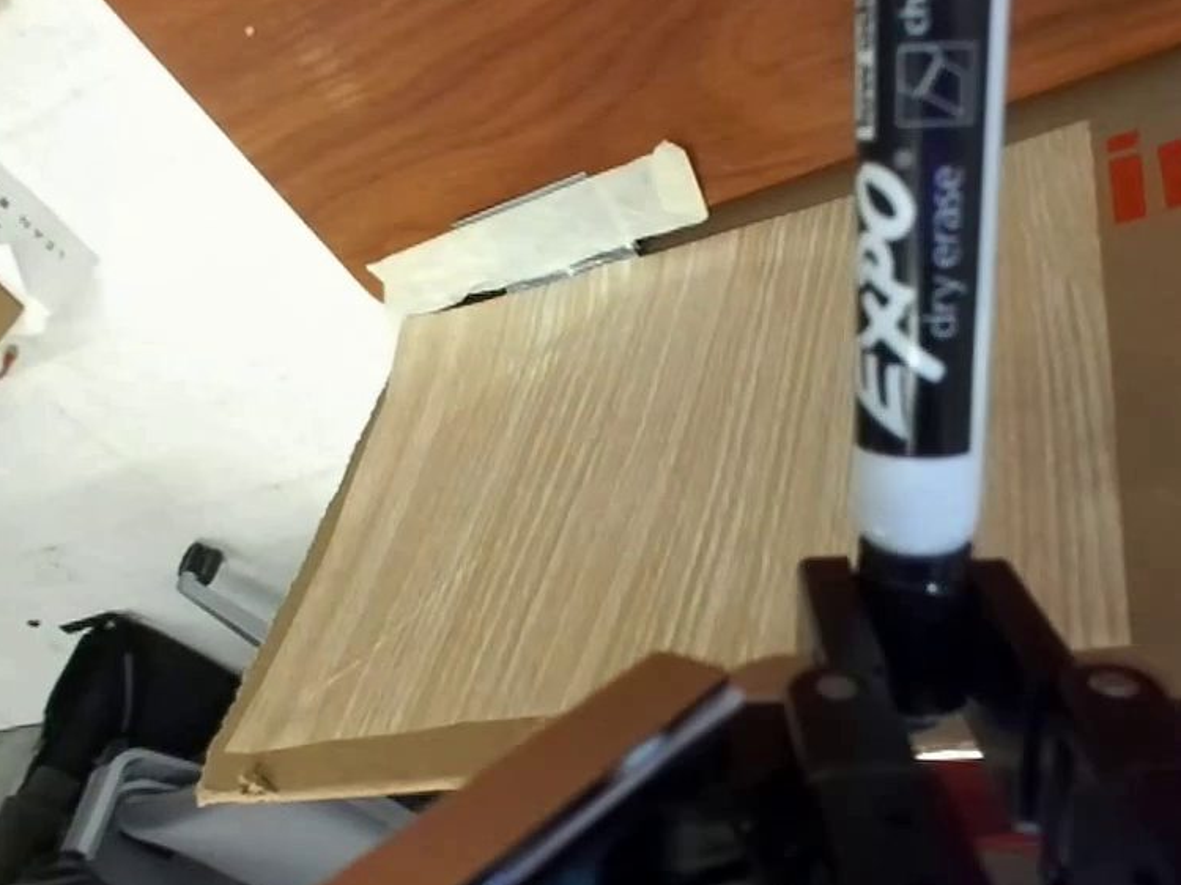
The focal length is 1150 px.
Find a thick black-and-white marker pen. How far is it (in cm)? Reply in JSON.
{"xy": [928, 180], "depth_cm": 13.2}
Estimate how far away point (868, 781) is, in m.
0.104
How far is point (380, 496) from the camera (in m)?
0.327
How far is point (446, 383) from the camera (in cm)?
34.7
